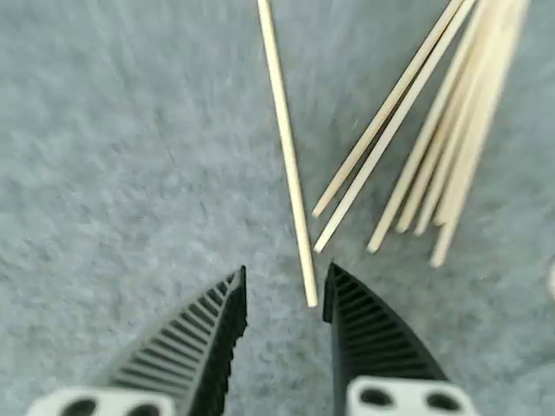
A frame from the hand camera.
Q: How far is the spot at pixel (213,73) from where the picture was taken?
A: 21.4 centimeters.
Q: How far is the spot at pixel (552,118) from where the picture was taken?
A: 22.5 centimeters.
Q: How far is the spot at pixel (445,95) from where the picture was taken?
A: 22.1 centimeters.
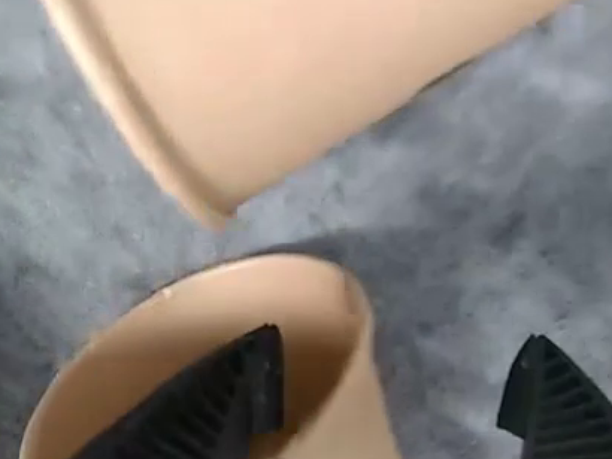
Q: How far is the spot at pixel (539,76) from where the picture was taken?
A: 15.3 centimeters.
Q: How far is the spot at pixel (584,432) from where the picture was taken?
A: 9.9 centimeters.
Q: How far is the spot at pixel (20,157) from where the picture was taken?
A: 16.2 centimeters.
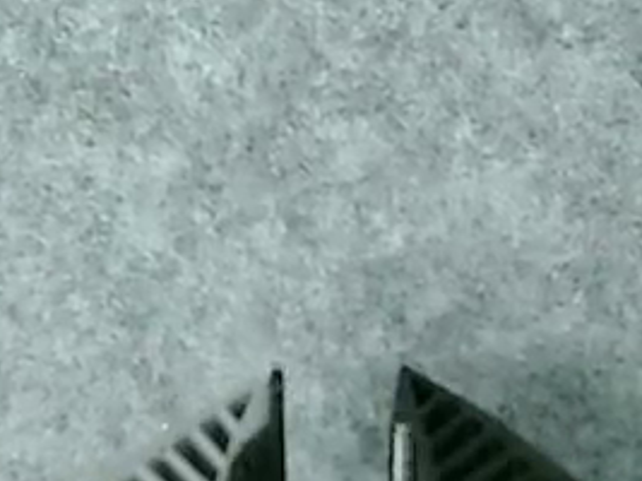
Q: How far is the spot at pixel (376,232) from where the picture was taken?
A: 16.0 centimeters.
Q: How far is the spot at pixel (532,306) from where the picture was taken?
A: 15.8 centimeters.
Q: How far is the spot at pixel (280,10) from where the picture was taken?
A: 16.4 centimeters.
